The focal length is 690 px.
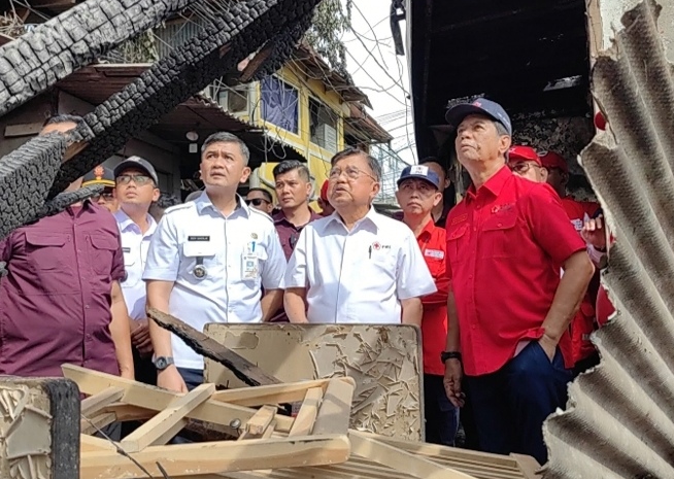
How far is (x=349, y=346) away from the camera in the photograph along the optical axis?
2360mm

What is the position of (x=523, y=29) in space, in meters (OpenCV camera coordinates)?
(1.42, -1.60, 5.25)

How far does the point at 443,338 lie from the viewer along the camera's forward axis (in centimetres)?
358

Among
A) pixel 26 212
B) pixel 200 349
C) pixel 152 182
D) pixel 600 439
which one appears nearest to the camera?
pixel 26 212

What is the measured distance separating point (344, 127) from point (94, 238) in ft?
49.4

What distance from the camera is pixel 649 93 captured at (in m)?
1.26

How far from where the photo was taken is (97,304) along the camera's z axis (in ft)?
9.86

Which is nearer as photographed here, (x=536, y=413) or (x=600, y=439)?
(x=600, y=439)

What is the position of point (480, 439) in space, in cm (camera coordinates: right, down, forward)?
(61, 85, 299)

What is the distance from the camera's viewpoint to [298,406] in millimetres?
2035

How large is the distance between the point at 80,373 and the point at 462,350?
5.22 feet

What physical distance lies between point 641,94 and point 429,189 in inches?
108

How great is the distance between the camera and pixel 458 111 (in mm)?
3004

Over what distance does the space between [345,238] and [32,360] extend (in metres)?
1.51

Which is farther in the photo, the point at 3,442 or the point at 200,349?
the point at 200,349

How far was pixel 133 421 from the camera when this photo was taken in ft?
7.19

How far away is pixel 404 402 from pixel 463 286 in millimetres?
789

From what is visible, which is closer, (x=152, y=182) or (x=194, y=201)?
(x=194, y=201)

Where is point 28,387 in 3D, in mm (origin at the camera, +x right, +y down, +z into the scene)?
(-380, 183, 844)

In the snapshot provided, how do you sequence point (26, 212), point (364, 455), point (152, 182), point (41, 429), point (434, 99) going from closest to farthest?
1. point (41, 429)
2. point (26, 212)
3. point (364, 455)
4. point (152, 182)
5. point (434, 99)

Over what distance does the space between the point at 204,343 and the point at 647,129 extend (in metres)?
1.43

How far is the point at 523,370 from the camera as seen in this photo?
8.78 feet

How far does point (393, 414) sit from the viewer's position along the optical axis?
7.47 ft
